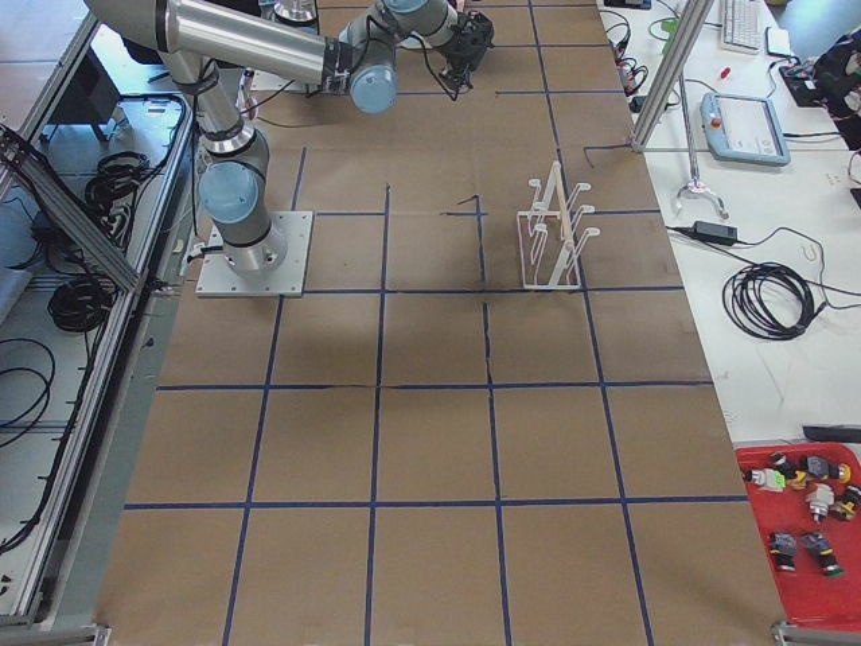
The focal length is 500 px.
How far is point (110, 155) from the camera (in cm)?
232.0
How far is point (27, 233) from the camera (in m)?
2.08
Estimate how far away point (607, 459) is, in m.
0.98
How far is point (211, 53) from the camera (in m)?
0.76
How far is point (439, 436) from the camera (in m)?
1.00
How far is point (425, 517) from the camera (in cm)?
93.2
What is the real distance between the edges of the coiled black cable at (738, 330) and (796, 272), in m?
0.24
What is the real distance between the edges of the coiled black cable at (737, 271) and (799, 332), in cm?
20.2
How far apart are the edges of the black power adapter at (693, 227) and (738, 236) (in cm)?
11.7
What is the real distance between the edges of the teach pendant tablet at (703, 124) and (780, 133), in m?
0.23
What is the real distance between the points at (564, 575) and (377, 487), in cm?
37.2
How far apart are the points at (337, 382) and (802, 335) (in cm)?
110.5
